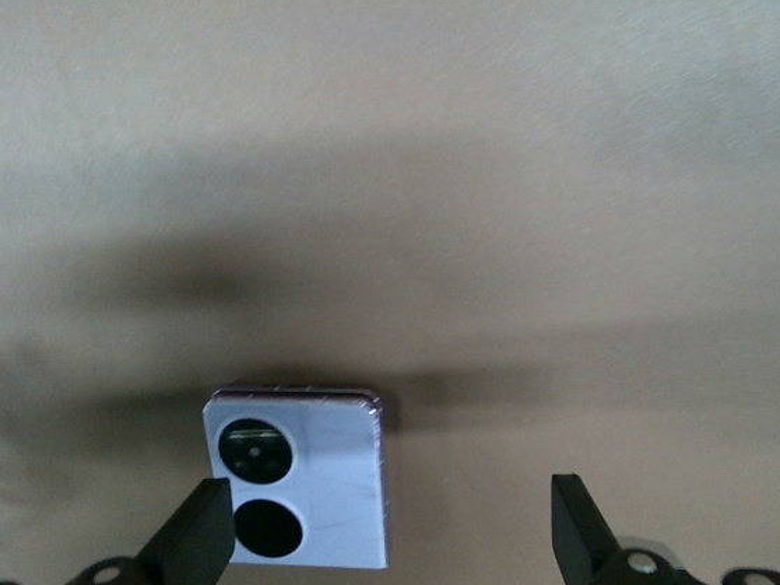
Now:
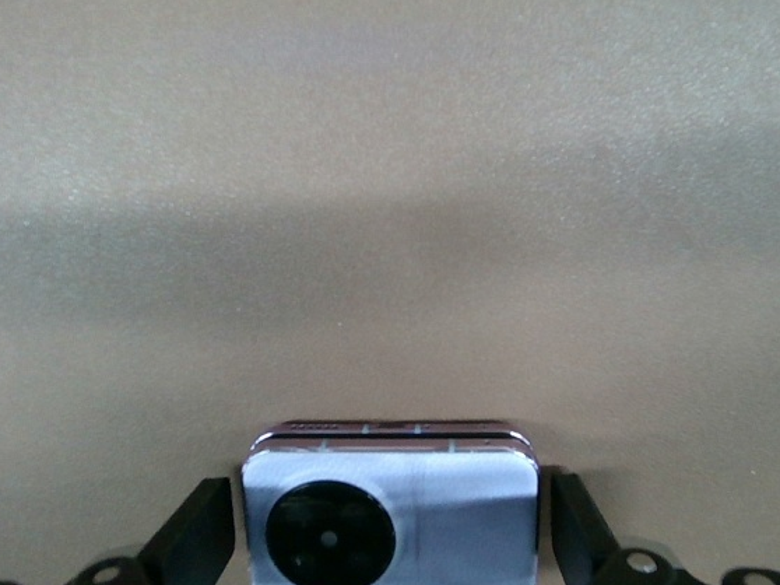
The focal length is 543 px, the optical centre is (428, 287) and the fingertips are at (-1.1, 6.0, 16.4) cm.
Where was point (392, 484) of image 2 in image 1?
[289, 422]
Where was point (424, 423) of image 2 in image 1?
[314, 384]
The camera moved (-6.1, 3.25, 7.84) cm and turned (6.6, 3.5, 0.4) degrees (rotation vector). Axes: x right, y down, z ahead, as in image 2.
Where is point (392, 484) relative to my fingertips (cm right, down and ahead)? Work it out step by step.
In image 1: (289, 422)
Lens distortion: small
Corrected for the turn = (289, 422) rotated by (-6.6, -3.5, -0.4) degrees = (248, 495)
Shift in x = 248 - 392 = -144 px
Pixels from centre = 248 - 428 = -180 px
Depth = (focal length * move right - pixels from centre * move ahead) / shift = (543 * (-6.1) - (-180) * 7.84) / (-144) = (-3312.3 - (-1411.2)) / (-144) = -1901.1 / (-144) = 13.2 cm
Right of the camera = (x - centre x) * depth / focal length = (392 - 428) * 13.2 / 543 = -0.9 cm
Down from the camera = (y - centre y) * depth / focal length = (484 - 287) * 13.2 / 543 = 4.8 cm
From the fingertips = (right, down, depth) - fingertips = (-0.9, 4.8, 13.2) - (-1.1, 6.0, 16.4) = (0.2, -1.2, -3.2) cm
Between the fingers? maybe
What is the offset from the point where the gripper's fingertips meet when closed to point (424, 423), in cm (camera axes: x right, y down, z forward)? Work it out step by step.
In image 1: (314, 384)
Lens distortion: small
Corrected for the turn = (314, 384) rotated by (-6.6, -3.5, -0.4) degrees = (276, 453)
Shift in x = 276 - 424 = -148 px
Pixels from centre = 276 - 428 = -152 px
Depth = (focal length * move right - pixels from centre * move ahead) / shift = (543 * (-6.1) - (-152) * 7.84) / (-148) = (-3312.3 - (-1191.68)) / (-148) = -2120.62 / (-148) = 14.3 cm
Right of the camera = (x - centre x) * depth / focal length = (424 - 428) * 14.3 / 543 = -0.1 cm
Down from the camera = (y - centre y) * depth / focal length = (423 - 287) * 14.3 / 543 = 3.6 cm
From the fingertips = (right, down, depth) - fingertips = (-0.1, 3.6, 14.3) - (-1.1, 6.0, 16.4) = (1.0, -2.4, -2.1) cm
Between the fingers? no
